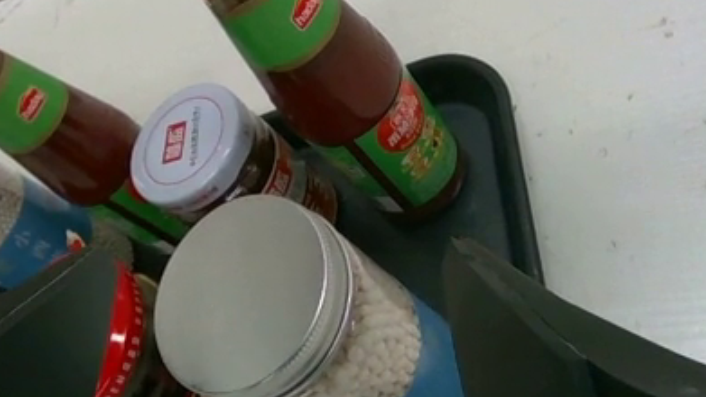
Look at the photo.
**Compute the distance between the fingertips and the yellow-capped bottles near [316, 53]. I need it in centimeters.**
11.9 centimeters

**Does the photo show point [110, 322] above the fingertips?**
No

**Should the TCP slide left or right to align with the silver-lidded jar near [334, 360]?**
Right

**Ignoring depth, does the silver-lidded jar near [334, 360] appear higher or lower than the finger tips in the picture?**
Lower

